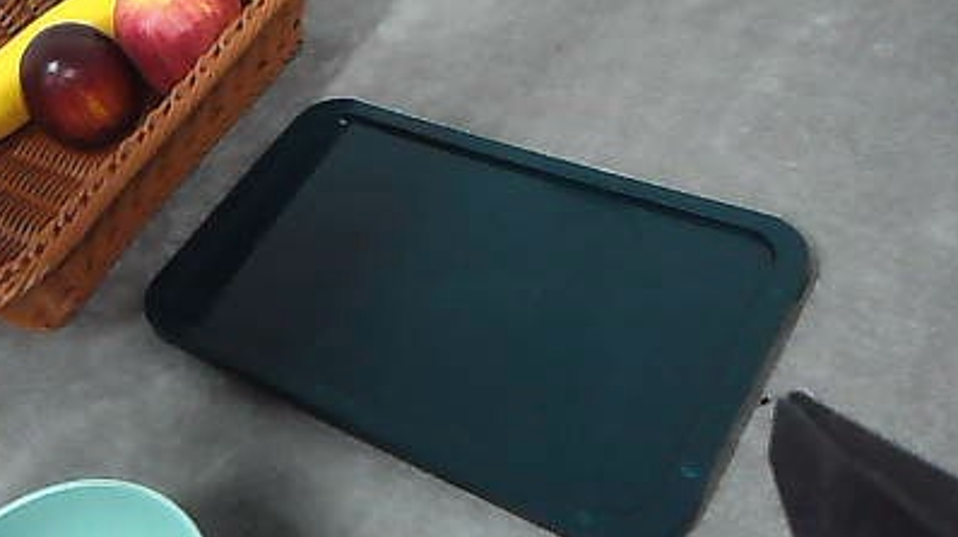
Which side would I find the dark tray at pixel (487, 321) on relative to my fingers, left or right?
right
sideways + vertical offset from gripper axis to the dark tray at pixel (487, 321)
4.9 cm right, 15.7 cm down
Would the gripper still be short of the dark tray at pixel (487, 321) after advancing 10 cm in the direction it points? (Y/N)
Y
